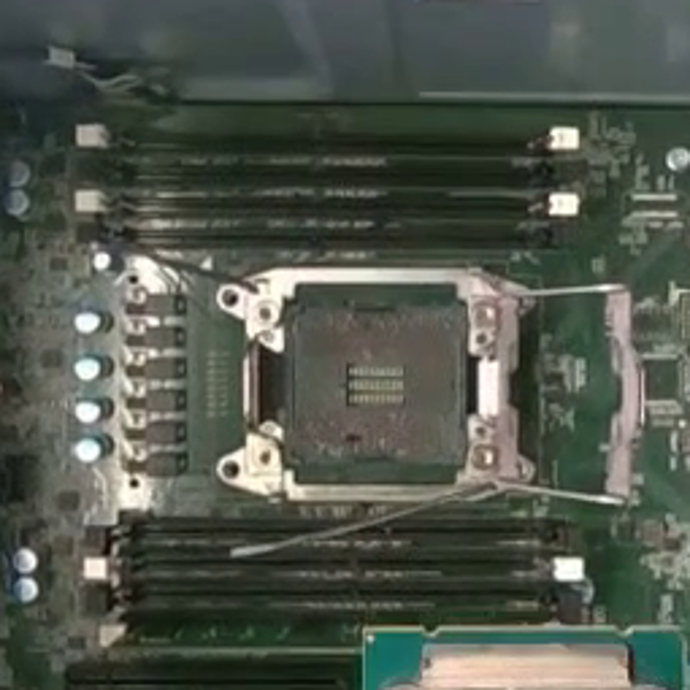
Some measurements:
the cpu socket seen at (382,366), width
about 8.6 centimeters
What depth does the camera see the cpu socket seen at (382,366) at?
about 35.0 centimeters
